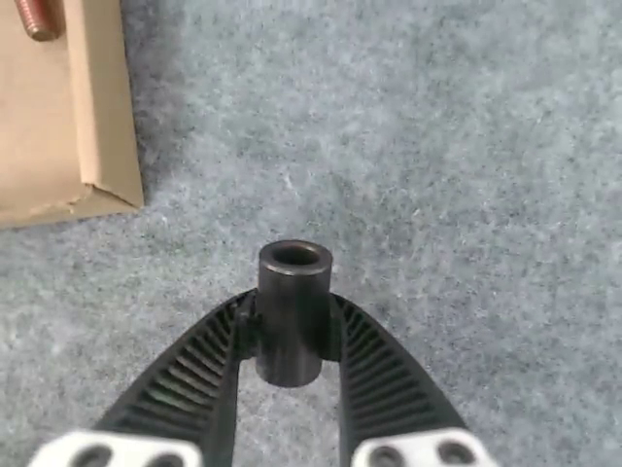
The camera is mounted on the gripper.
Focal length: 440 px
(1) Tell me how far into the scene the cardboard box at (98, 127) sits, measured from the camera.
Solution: 126 mm
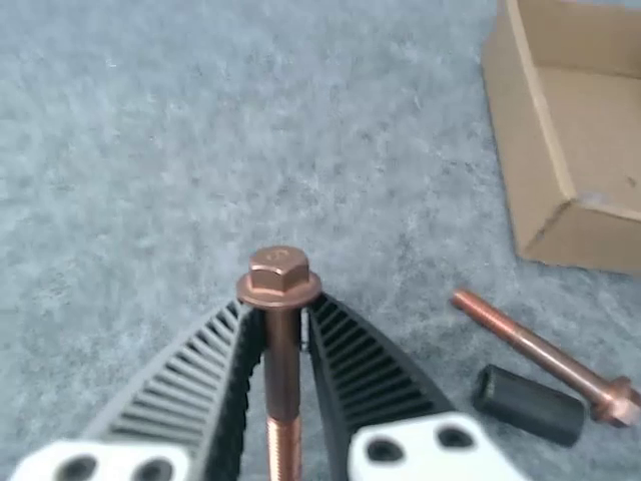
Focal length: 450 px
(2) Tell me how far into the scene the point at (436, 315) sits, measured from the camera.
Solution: 184 mm
